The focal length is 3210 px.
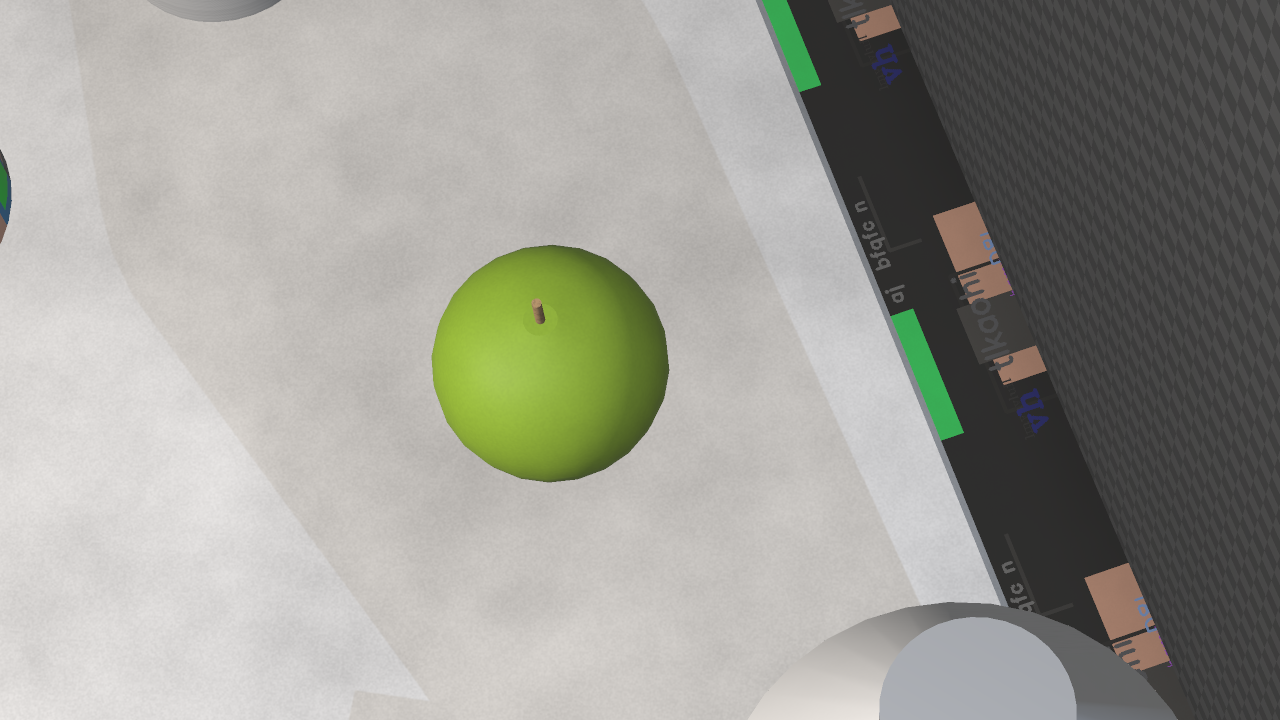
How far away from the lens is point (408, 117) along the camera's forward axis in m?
0.887

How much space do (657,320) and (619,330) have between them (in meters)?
0.019

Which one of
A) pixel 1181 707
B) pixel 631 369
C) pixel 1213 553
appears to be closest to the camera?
pixel 631 369

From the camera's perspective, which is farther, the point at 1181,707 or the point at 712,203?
the point at 1181,707

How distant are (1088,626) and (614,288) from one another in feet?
2.767

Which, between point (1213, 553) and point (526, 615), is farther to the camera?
point (1213, 553)

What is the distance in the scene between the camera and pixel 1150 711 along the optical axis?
0.557 meters

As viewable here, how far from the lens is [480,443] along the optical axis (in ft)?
2.660

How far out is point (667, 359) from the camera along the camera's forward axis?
2.688ft

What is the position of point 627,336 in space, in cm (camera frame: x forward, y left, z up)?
(80.4, 0.3, 0.6)

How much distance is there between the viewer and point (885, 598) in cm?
82.4

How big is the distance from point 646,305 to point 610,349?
0.070 feet

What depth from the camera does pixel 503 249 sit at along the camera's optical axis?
870mm

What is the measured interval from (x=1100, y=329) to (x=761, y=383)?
677 millimetres

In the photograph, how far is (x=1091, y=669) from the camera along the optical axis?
55.1 centimetres

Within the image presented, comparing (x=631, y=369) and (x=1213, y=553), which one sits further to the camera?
(x=1213, y=553)

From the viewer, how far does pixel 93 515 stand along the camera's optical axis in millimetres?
847

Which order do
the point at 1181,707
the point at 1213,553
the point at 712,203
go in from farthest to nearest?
the point at 1181,707 → the point at 1213,553 → the point at 712,203

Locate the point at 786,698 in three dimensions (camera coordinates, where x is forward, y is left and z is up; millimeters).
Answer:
(562, -26, -59)

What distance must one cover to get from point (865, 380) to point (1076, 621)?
0.786m

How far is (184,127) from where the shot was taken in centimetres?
89.1

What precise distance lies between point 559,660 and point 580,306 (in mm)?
93

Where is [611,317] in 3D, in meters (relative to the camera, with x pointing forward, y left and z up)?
(0.803, 0.007, 0.011)
